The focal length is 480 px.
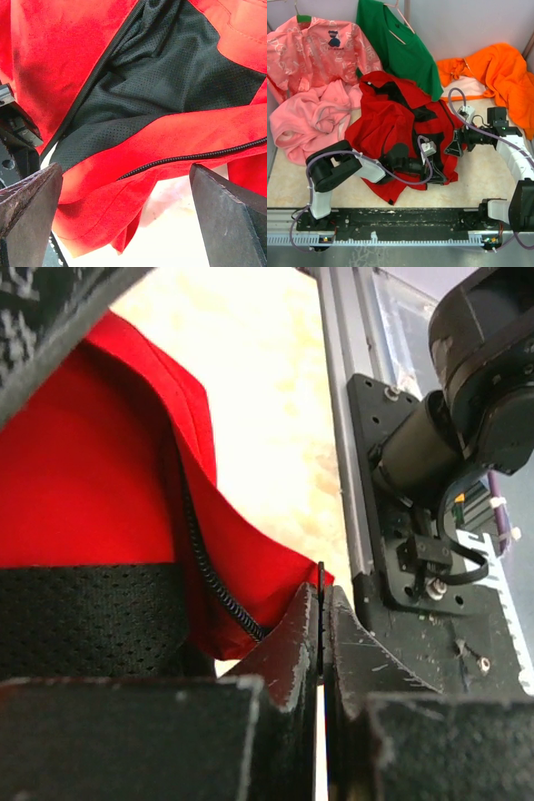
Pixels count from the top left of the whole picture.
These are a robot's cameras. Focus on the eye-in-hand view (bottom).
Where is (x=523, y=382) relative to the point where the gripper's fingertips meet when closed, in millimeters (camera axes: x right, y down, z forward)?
(105, -92, 68)

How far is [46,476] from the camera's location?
0.12m

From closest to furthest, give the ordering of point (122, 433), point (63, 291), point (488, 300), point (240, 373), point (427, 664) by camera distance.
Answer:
point (63, 291) < point (122, 433) < point (488, 300) < point (427, 664) < point (240, 373)

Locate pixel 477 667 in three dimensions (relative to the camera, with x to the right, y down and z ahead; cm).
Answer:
(12.6, 7.9, 27.4)

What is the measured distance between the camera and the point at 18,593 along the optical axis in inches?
4.56

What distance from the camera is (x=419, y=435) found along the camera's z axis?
0.28m

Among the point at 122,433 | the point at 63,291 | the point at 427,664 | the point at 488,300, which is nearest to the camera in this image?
the point at 63,291

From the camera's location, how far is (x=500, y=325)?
0.22 meters

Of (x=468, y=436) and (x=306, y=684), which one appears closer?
(x=306, y=684)

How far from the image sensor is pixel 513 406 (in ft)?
0.71

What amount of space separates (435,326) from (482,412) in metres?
0.06

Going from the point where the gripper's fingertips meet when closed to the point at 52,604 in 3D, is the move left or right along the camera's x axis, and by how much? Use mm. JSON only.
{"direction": "left", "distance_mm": 67}

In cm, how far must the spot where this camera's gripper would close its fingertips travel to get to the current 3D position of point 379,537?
15.4

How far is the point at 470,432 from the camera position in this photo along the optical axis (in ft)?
0.81

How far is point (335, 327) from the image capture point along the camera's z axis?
1.365 ft

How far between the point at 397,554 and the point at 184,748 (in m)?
0.27

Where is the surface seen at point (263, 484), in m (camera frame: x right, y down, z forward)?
(-0.001, -0.029, 0.288)

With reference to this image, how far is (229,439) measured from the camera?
11.60 inches

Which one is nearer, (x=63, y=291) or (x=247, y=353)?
(x=63, y=291)

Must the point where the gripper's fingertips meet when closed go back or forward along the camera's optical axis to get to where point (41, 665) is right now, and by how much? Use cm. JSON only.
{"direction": "back", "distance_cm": 3.1}

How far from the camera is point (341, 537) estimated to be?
0.29m

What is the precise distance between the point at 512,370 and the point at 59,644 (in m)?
0.22

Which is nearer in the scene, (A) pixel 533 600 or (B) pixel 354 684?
(B) pixel 354 684

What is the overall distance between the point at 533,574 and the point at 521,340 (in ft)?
0.68

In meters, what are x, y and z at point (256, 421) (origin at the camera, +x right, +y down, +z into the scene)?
(-0.006, -0.072, 0.313)

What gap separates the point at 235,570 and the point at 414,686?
7.0cm
